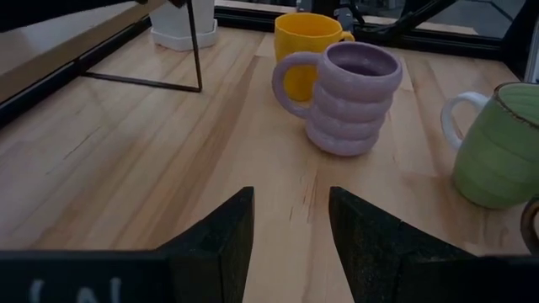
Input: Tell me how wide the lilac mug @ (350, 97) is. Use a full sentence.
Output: The true width of the lilac mug @ (350, 97) is 13.0 cm.
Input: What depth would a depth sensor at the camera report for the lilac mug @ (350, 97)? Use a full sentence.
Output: From where the picture was taken, the lilac mug @ (350, 97) is about 26.0 cm away.
